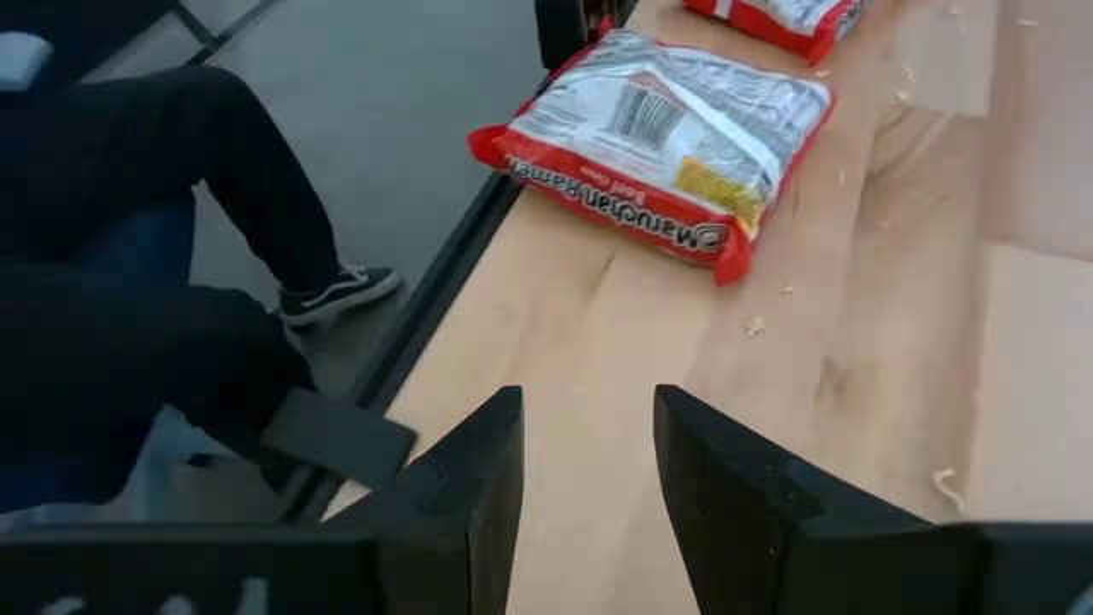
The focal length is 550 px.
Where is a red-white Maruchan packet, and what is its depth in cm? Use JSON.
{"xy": [661, 135], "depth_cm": 22.4}
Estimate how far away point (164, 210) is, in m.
0.626
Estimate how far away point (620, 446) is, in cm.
20.1
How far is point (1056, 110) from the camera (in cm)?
26.1
